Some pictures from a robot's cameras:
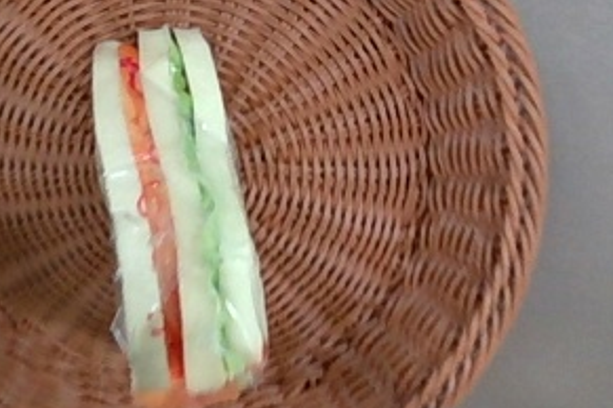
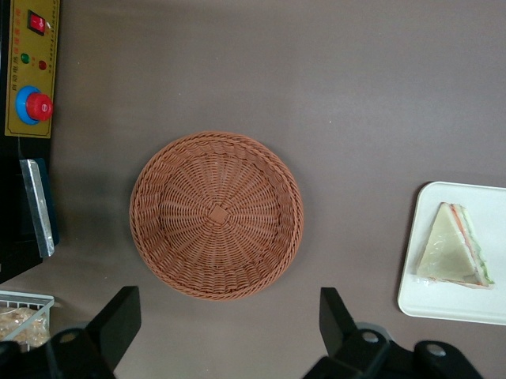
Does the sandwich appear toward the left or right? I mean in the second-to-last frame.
left
